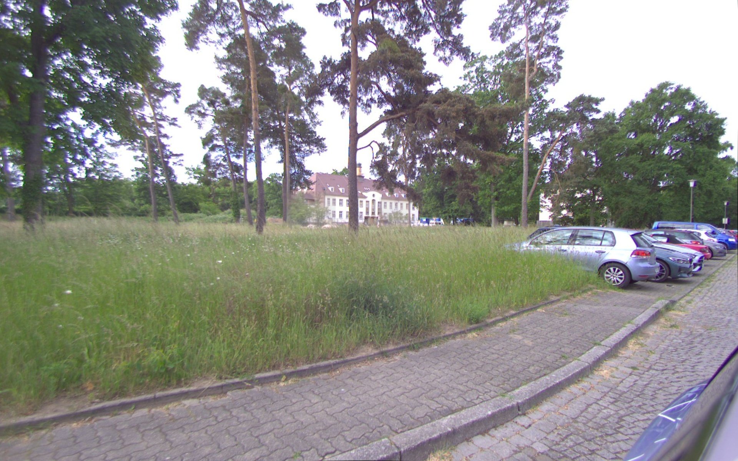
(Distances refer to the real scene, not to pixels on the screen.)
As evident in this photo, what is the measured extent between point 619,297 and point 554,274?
123 cm

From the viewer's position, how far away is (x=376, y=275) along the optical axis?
5593mm

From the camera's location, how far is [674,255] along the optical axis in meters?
10.7

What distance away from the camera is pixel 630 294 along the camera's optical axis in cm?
780

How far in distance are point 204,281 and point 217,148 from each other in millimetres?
53112

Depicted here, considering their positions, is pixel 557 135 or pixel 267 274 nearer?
pixel 267 274

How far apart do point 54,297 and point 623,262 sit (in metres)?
10.9

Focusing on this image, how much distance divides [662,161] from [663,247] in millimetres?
68470

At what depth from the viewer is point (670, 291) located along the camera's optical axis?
9.01 metres

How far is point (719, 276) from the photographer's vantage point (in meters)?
12.2

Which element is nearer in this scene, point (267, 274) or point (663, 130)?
point (267, 274)

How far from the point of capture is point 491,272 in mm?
6607

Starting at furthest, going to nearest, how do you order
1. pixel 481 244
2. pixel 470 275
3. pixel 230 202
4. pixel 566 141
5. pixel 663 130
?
pixel 663 130 → pixel 566 141 → pixel 230 202 → pixel 481 244 → pixel 470 275

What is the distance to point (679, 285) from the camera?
990 centimetres

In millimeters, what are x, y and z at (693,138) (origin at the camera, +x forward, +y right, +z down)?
(62117, 53719, -13675)

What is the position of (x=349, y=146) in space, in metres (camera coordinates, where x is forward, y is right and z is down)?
(16.44, -0.63, -3.28)

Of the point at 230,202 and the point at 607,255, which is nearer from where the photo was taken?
the point at 607,255

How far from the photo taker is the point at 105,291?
163 inches

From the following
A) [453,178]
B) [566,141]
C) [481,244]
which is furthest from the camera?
[566,141]

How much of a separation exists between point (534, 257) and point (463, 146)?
4952 mm

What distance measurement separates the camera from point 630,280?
9.11 m

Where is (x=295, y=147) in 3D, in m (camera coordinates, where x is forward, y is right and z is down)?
(55.40, -9.93, -11.01)

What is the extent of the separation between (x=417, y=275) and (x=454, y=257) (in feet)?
4.17
